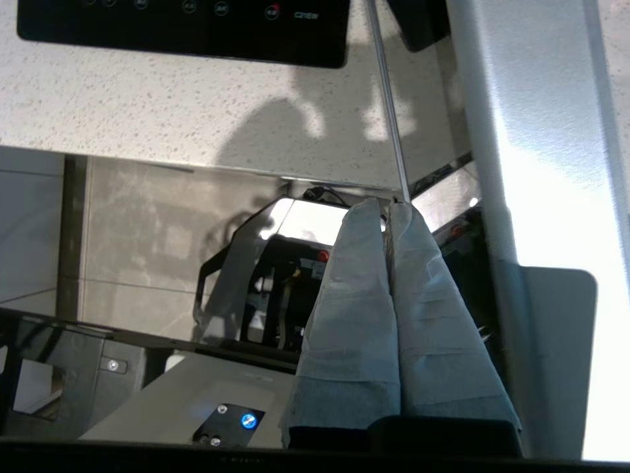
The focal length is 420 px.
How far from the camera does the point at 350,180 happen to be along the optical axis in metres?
0.385

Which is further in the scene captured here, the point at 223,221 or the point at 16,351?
the point at 223,221

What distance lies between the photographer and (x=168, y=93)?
15.89 inches

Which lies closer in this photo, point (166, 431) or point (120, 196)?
point (166, 431)

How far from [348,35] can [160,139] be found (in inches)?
7.86

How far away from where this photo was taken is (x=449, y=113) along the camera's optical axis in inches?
14.54

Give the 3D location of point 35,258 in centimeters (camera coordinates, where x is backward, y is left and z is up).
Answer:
(-121.5, 78.1, -6.2)

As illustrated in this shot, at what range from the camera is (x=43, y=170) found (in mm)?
1211

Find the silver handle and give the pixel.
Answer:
[535, 131]

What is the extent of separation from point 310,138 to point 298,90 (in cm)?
4.4

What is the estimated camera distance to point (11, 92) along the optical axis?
42.2 centimetres

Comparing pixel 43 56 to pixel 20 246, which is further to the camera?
pixel 20 246

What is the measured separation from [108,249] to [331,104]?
1205mm

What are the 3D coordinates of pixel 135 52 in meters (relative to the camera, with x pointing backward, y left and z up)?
(-0.404, 0.168, 0.173)

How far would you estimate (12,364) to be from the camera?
483mm

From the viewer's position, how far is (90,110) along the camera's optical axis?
0.414 metres

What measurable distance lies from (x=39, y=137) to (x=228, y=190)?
88.0cm

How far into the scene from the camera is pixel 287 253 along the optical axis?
1.047m
